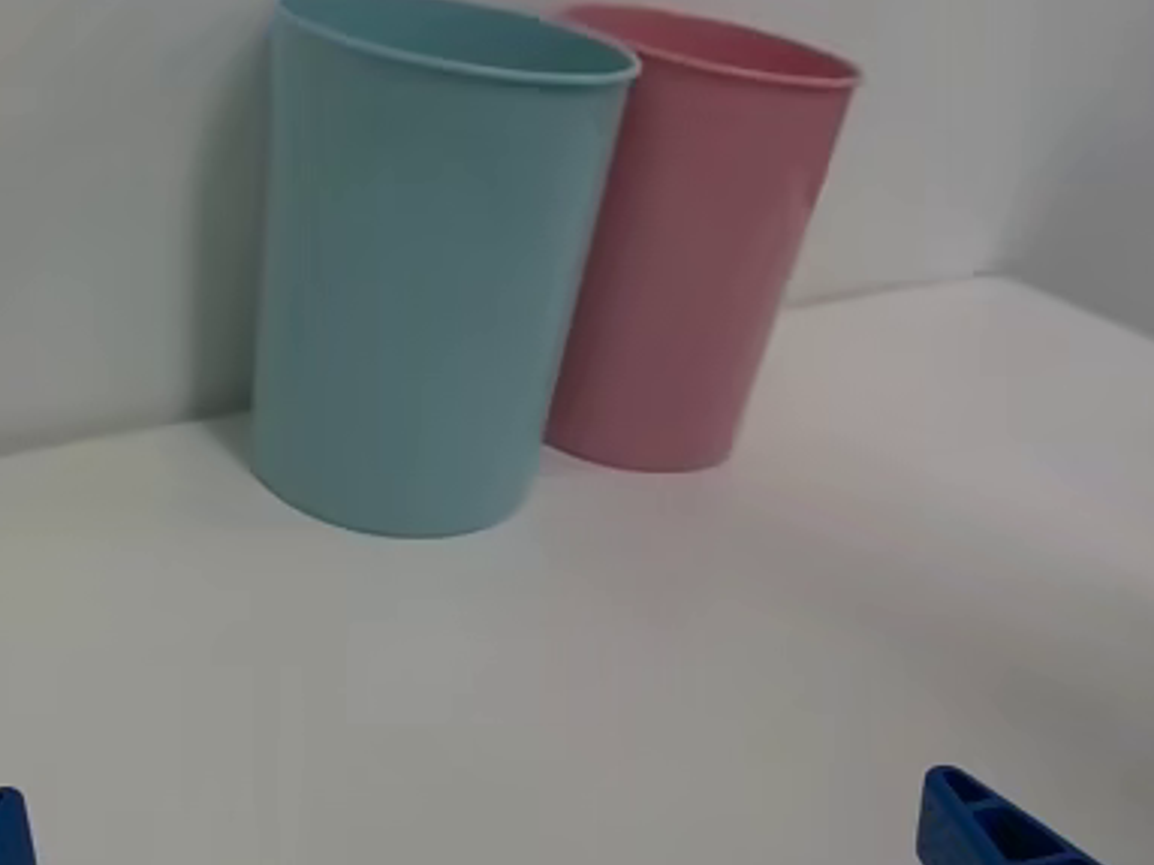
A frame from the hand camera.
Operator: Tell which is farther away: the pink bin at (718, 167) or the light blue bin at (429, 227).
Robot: The pink bin.
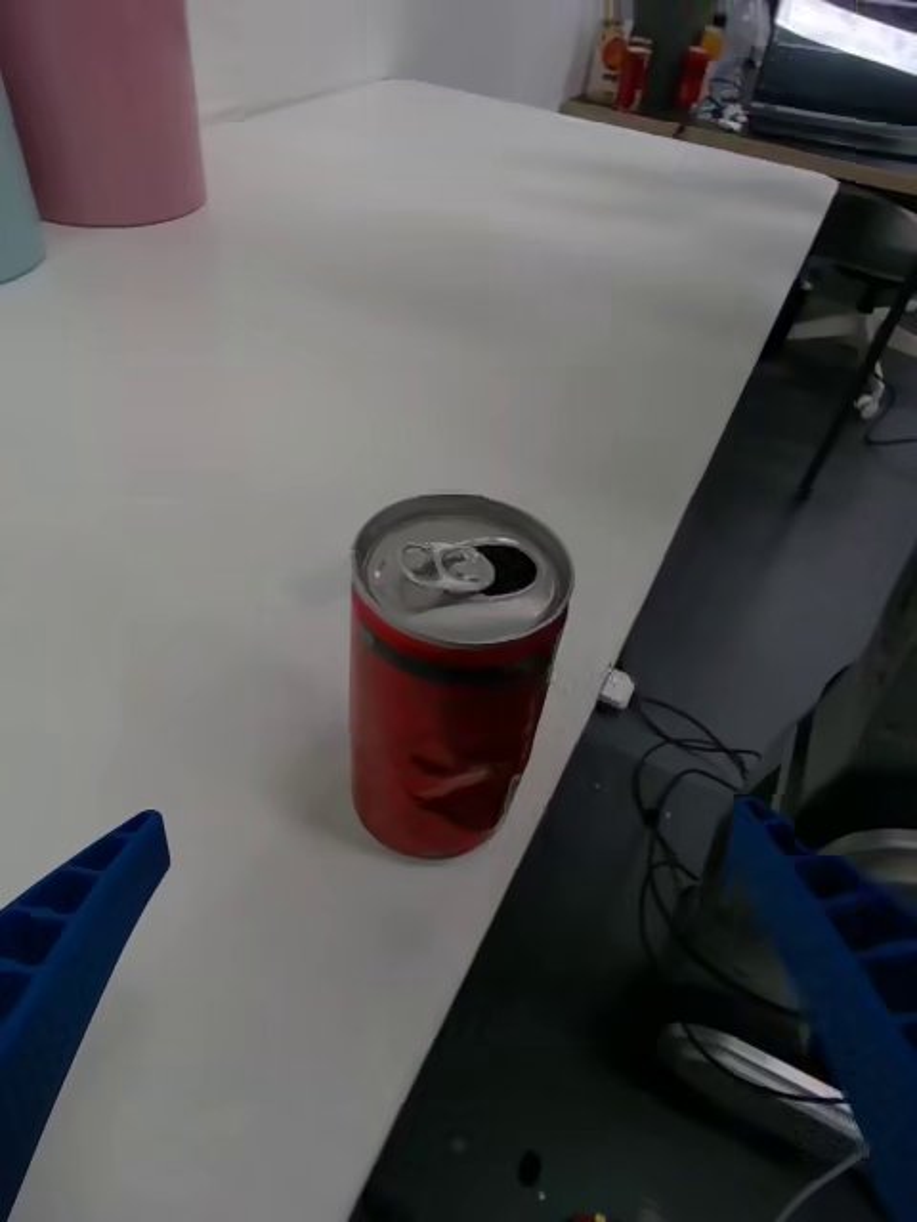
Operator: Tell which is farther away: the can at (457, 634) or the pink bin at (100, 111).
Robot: The pink bin.
